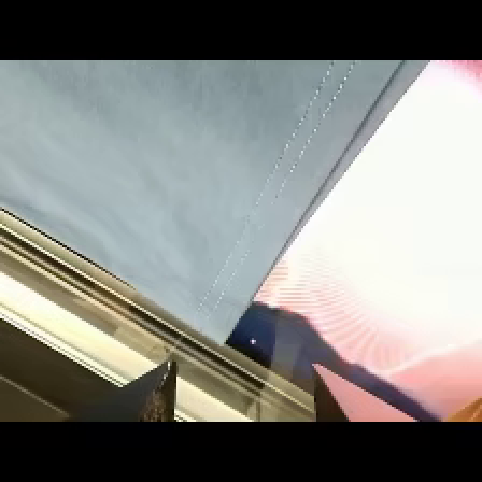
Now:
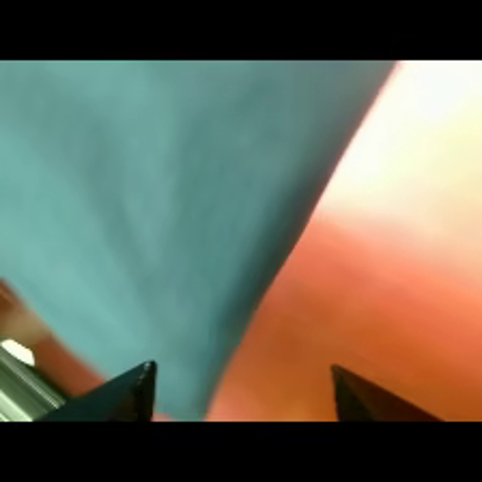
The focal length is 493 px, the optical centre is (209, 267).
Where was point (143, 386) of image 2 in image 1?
on the gripper
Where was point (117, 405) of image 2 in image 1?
on the gripper
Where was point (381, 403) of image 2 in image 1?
on the gripper
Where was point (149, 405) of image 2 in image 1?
on the gripper
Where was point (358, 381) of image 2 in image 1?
on the gripper
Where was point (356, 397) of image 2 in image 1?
on the gripper
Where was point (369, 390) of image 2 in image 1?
on the gripper
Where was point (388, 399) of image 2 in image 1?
on the gripper
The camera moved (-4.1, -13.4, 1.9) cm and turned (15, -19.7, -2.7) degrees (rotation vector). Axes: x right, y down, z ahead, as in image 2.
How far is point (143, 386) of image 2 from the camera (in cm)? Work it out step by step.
Same point in image 1: it moves with the camera, so can't triangulate
Depth by eye ≈ 17.5 cm
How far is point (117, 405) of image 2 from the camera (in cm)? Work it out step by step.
Same point in image 1: it moves with the camera, so can't triangulate
Depth by eye ≈ 15.1 cm
